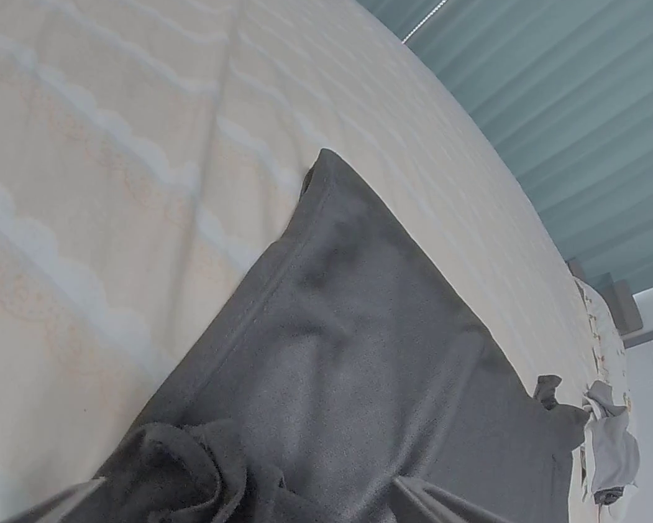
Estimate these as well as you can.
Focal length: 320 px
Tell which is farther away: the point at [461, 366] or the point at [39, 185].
point at [461, 366]
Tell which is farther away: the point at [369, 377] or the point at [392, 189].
point at [392, 189]
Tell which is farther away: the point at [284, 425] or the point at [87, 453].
point at [284, 425]
